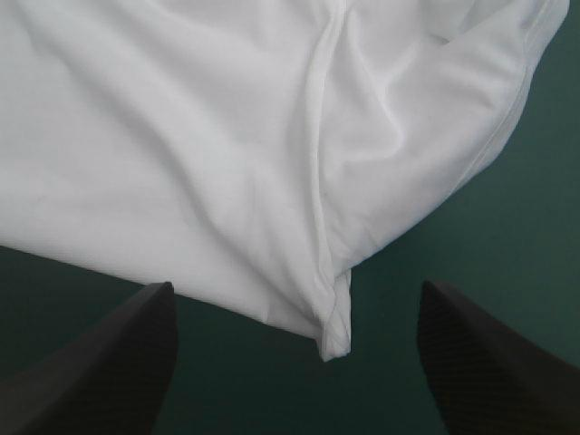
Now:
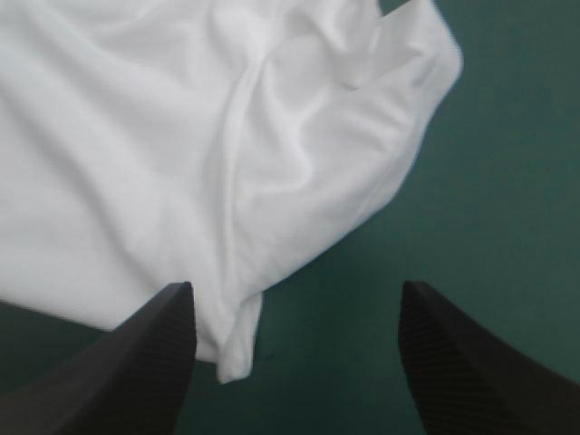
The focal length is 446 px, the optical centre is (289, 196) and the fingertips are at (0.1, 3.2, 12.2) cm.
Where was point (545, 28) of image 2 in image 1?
out of view
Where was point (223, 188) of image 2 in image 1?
[309, 156]
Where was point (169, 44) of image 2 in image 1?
[243, 1]
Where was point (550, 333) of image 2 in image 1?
out of view
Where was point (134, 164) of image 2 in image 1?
[214, 133]
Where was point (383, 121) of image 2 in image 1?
[489, 72]
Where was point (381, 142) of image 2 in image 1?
[488, 96]
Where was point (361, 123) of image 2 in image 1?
[462, 77]
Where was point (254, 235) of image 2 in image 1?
[345, 206]
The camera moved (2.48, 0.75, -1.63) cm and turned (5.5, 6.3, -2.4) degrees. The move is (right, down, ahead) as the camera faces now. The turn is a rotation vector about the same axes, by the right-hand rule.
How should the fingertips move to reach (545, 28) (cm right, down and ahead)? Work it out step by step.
In image 1: out of view, so can't triangulate
Depth by eye ≈ 28.2 cm
Right of the camera ≈ 16.0 cm
Down from the camera ≈ -10.5 cm
From the fingertips = (right, down, depth) - fingertips = (16.0, -10.5, 28.2) - (0.1, 3.2, 12.2) = (15.9, -13.7, 16.0) cm
Between the fingers? no
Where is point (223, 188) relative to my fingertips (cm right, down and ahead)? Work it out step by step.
In image 1: (309, 156)
Lens distortion: small
Corrected for the turn = (309, 156) rotated by (-5.5, -6.3, 2.4) degrees = (261, 199)
Parallax in x = 261 - 223 = 38 px
Pixels from centre = 261 - 289 = -28 px
Depth = (focal length × move right - pixels from centre × move ahead) / parallax = (446 × 2.48 - (-28) × (-1.63)) / 38 = (1106.08 - 45.64) / 38 = 1060.44 / 38 = 27.9 cm
Right of the camera = (x - centre x) × depth / focal length = (223 - 289) × 27.9 / 446 = -4.1 cm
Down from the camera = (y - centre y) × depth / focal length = (188 - 196) × 27.9 / 446 = -0.5 cm
From the fingertips = (right, down, depth) - fingertips = (-4.1, -0.5, 27.9) - (0.1, 3.2, 12.2) = (-4.2, -3.7, 15.7) cm
Between the fingers? no
